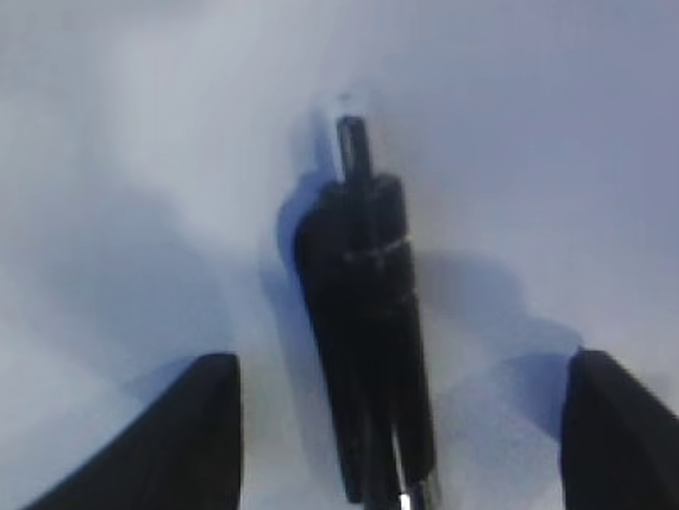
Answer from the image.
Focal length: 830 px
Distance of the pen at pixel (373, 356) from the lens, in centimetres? Roughly 11.4 cm.
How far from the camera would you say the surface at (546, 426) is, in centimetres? Roughly 12.6 cm.
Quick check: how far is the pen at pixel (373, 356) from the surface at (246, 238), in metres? Roughly 0.024 m.
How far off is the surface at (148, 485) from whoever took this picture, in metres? Roughly 0.086 m.
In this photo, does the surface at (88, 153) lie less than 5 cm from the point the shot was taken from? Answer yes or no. No.
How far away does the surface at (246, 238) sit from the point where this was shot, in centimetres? Roughly 11.8 cm.
